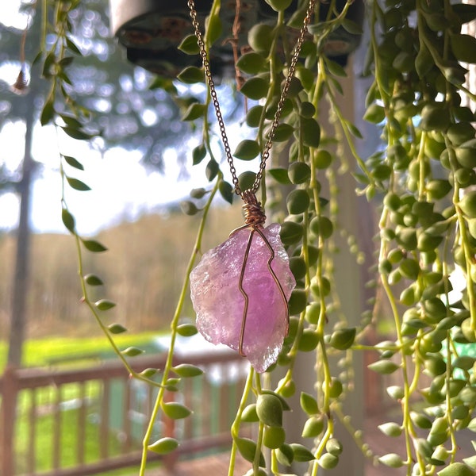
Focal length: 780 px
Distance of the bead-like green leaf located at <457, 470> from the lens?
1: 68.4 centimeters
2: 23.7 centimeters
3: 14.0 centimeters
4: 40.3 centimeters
2
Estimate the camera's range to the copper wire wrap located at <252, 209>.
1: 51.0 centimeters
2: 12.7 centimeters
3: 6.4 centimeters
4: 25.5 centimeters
4
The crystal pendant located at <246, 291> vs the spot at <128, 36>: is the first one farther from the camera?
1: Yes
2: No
2
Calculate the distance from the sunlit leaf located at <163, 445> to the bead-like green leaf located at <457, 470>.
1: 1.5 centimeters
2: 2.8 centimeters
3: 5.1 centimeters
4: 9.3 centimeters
4
